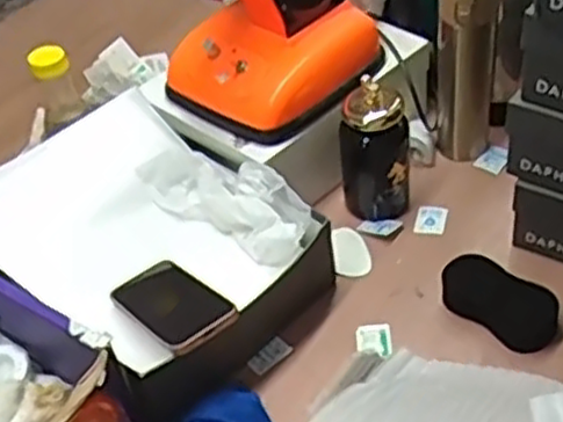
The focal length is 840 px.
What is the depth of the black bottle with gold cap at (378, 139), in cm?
94.5
